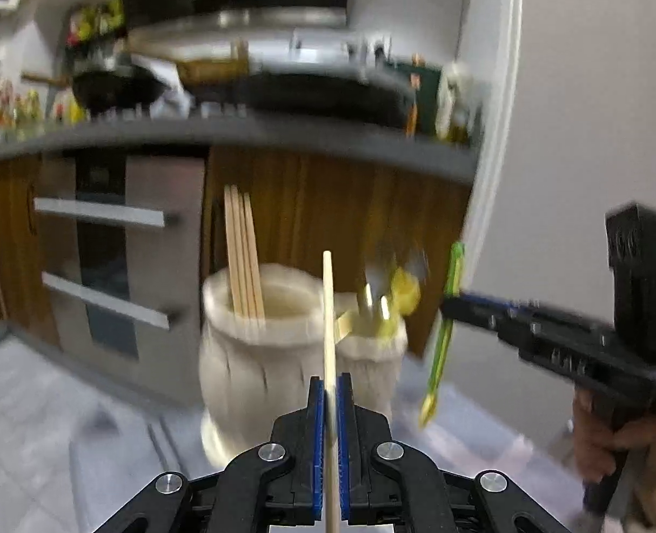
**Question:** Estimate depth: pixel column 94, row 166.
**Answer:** About 58.7 cm

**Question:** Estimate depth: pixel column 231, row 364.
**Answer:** About 18.4 cm

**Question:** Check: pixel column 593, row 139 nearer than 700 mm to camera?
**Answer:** Yes

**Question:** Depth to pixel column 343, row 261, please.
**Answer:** About 55.0 cm

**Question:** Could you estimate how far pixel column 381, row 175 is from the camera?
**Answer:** About 49.6 cm

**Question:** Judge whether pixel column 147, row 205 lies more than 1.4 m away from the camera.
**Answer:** No

